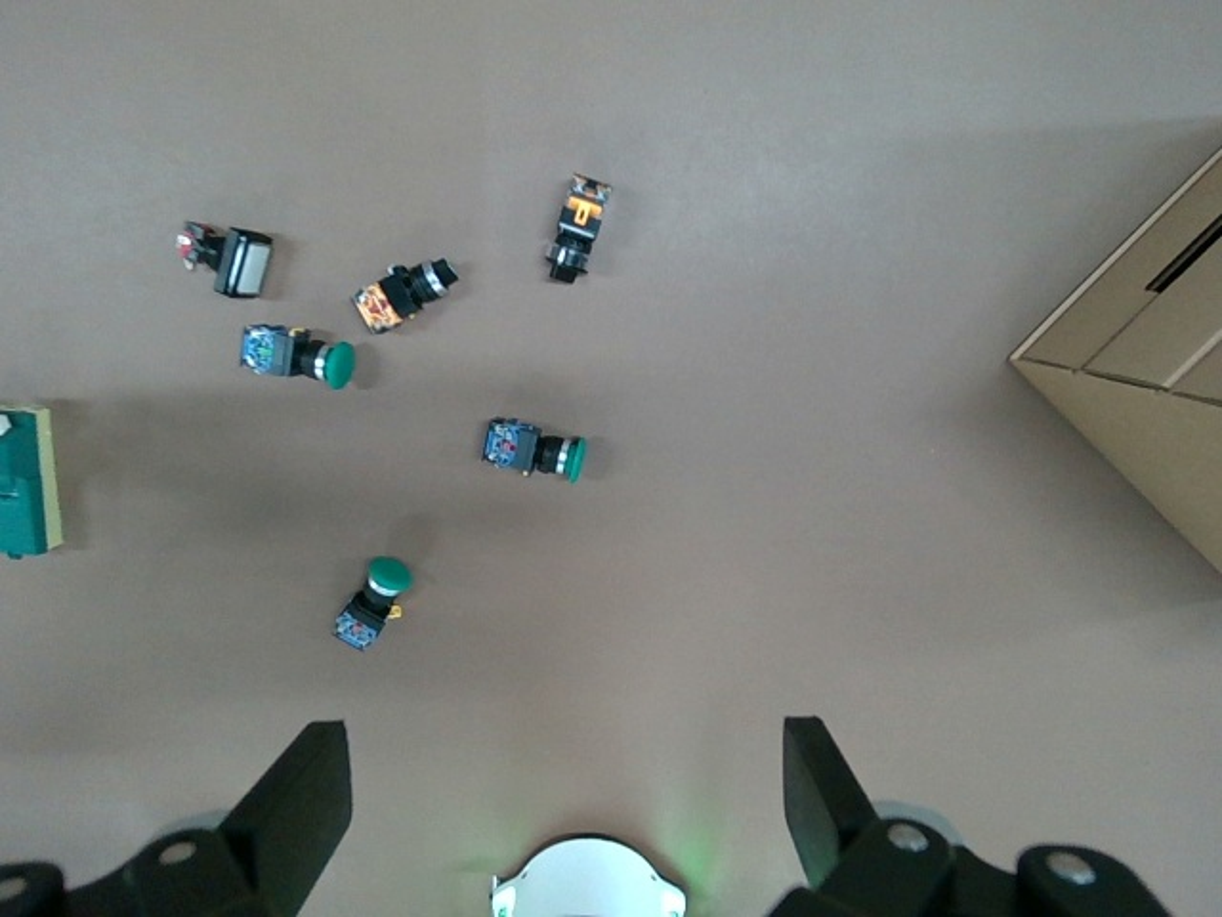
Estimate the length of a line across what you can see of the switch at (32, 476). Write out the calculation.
True span: about 12.2 cm
Edges: (32, 407), (32, 554)
Span in pixels = 554 - 407 = 147 px
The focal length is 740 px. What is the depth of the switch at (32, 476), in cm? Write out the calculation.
Distance from the camera = focal length * true span / span in pixels = 740 * 12.2 / 147 = 61.4 cm
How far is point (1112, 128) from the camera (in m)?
0.549
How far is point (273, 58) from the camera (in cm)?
53.9
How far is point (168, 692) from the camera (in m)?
0.675
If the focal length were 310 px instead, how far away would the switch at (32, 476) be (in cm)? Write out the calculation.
Distance from the camera = focal length * true span / span in pixels = 310 * 12.2 / 147 = 25.7 cm
